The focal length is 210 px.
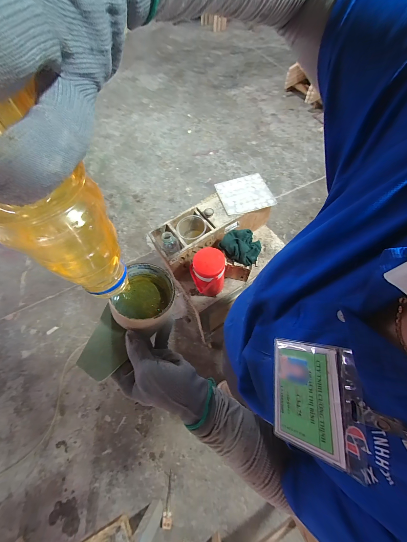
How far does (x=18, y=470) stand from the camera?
1095 millimetres

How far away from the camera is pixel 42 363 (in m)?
1.303

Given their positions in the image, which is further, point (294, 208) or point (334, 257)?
point (294, 208)

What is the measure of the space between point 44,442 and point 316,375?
1600 mm

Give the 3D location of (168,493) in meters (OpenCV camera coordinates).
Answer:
(-0.173, 1.088, 1.018)

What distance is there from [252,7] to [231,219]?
0.629 m

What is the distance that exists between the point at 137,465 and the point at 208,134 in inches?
110.20

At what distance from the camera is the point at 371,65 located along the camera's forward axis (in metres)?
0.176

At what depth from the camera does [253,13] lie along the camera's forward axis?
0.178m

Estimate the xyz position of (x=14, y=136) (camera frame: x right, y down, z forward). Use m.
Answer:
(-0.069, -0.049, 0.076)

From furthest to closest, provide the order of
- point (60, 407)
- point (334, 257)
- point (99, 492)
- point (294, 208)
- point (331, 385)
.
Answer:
point (294, 208), point (60, 407), point (99, 492), point (334, 257), point (331, 385)

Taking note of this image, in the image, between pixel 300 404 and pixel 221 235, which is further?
pixel 221 235

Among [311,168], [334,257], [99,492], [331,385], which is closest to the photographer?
[331,385]

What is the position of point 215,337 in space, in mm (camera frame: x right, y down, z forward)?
(77, 413, 1291)

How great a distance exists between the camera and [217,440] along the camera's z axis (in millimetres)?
248

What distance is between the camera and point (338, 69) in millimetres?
189

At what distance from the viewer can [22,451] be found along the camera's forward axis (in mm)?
1131

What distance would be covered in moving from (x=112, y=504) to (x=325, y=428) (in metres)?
1.419

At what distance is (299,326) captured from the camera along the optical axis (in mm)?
237

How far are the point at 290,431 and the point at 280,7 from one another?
39.6cm

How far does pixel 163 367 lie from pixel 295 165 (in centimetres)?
232.4

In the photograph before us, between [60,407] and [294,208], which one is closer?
[60,407]

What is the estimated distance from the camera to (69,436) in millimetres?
1145
